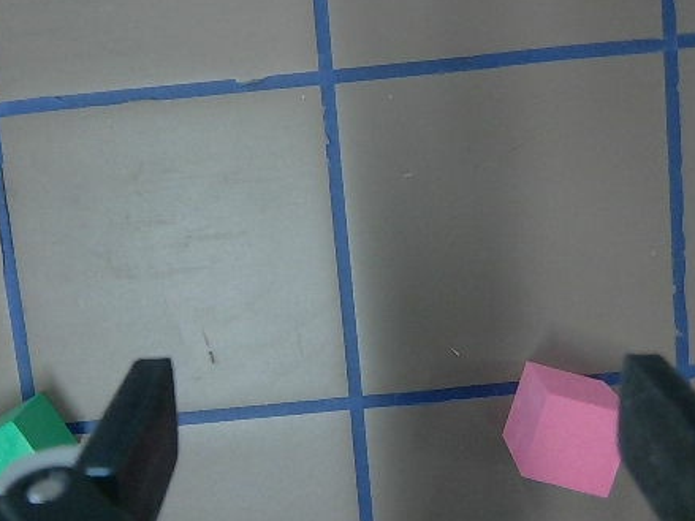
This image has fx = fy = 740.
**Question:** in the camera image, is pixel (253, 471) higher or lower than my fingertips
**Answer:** lower

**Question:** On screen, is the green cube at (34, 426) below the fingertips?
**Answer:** yes

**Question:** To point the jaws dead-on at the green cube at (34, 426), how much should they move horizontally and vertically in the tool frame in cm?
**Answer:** left: 23.2 cm / down: 19.3 cm

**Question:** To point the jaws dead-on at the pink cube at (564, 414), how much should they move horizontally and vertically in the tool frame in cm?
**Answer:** right: 12.2 cm / down: 16.4 cm

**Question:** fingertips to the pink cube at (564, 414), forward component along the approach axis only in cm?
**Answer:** 28.4 cm

